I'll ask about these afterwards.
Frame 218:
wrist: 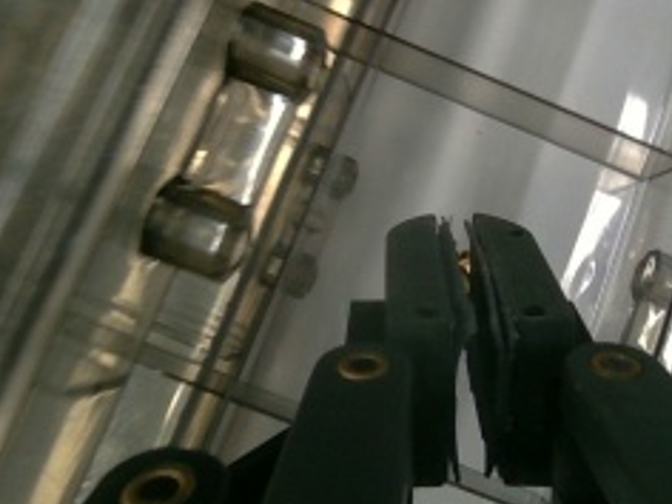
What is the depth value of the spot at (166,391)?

16.3 cm

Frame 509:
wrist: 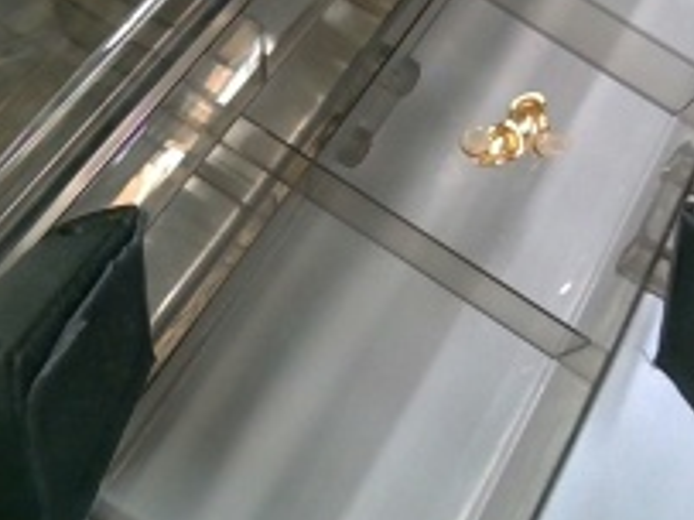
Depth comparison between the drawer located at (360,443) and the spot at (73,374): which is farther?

The drawer located at (360,443)

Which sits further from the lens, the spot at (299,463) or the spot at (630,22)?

The spot at (630,22)

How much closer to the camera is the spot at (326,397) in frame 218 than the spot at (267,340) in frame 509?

12.3 cm

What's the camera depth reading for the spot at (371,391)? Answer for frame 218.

6.8 cm

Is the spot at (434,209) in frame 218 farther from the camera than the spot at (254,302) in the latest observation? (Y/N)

N

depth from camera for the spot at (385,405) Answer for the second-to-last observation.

6.6 cm

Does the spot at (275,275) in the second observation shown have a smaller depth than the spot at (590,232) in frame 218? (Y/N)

N

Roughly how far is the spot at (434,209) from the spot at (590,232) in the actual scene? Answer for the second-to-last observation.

4.4 cm

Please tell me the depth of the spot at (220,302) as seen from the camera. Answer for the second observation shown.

19.2 cm

